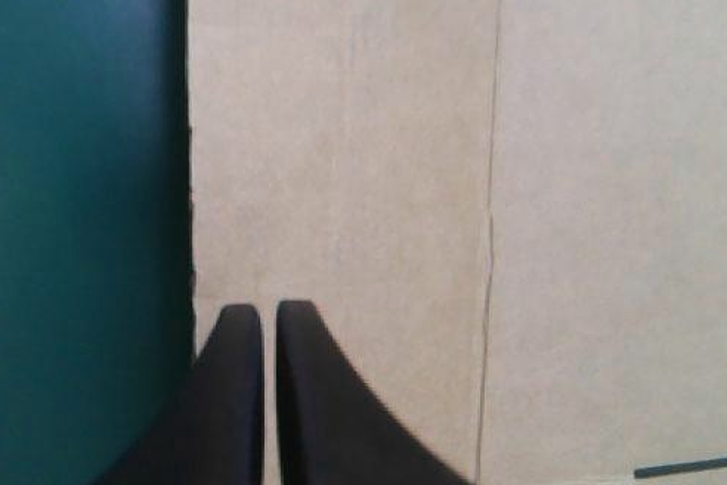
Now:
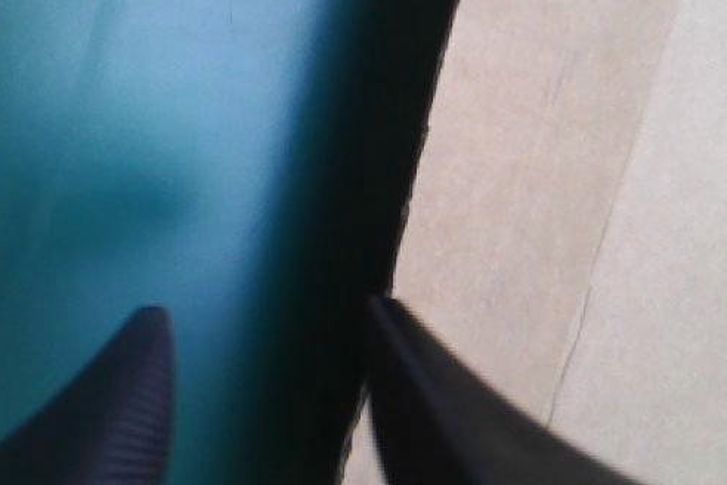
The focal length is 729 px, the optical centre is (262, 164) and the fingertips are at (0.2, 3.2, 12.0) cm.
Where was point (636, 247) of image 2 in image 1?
[535, 170]
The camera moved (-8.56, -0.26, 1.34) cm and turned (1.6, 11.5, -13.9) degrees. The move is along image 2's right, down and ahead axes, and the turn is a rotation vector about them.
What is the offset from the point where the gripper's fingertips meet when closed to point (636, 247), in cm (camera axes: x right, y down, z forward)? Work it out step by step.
Same point in image 1: (535, 170)
Lens distortion: small
Corrected for the turn = (535, 170) rotated by (-1.6, -11.5, 13.9) degrees = (368, 234)
Parallax in x = 368 − 636 = -268 px
Pixels from centre = 368 − 262 = 106 px
Depth = (focal length × move right − pixels from centre × move ahead) ÷ parallax = (729 × (-8.56) − 106 × 1.34) ÷ (-268) = (-6240.24 − 142.04) ÷ (-268) = -6382.28 ÷ (-268) = 23.8 cm
Right of the camera ≈ 12.0 cm
Down from the camera ≈ 2.7 cm
Offset = (right, down, depth) − fingertips = (12.0, 2.7, 23.8) − (0.2, 3.2, 12.0) = (11.8, -0.5, 11.8) cm
Between the fingers? no
